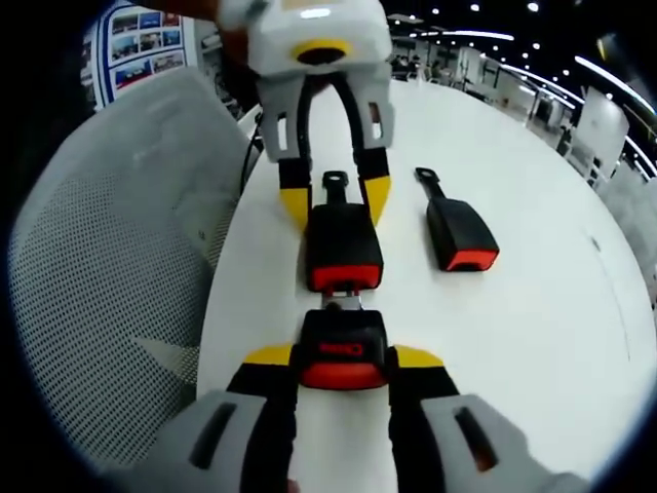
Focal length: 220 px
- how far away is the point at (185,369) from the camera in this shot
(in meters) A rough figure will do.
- 0.12 m
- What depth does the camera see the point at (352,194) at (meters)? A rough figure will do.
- 0.22 m
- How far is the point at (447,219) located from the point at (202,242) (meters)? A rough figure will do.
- 0.23 m
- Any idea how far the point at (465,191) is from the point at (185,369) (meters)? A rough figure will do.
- 0.35 m
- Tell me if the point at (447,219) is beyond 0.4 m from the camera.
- no
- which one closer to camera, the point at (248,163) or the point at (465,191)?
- the point at (465,191)
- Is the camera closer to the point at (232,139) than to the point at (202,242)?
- no
